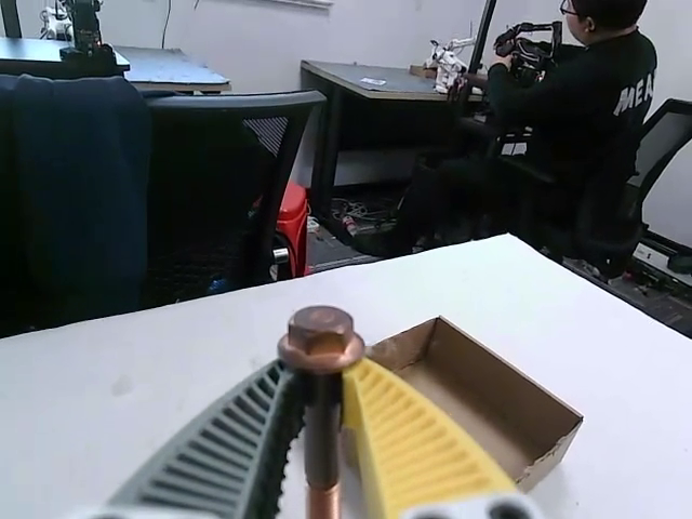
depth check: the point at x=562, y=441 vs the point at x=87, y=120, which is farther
For the point at x=562, y=441 versus the point at x=87, y=120, the deeper object is the point at x=87, y=120.
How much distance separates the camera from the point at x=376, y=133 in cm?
From the lens, the point at x=376, y=133 is about 279.9 centimetres away.
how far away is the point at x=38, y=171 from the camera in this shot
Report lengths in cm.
The point at x=38, y=171 has a depth from the camera of 60.3 centimetres.
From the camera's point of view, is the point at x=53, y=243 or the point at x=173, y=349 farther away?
Between the point at x=53, y=243 and the point at x=173, y=349, the one that lies farther from the camera is the point at x=53, y=243.
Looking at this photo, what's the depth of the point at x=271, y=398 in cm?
The scene depth at the point at x=271, y=398 is 10.3 centimetres.
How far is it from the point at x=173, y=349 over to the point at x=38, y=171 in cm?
The real-world distance between the point at x=173, y=349 and the point at x=38, y=171 is approximately 28.6 centimetres.
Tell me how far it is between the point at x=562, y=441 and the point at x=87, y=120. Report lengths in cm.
The actual distance between the point at x=562, y=441 and the point at x=87, y=120 is close to 63.6 centimetres.
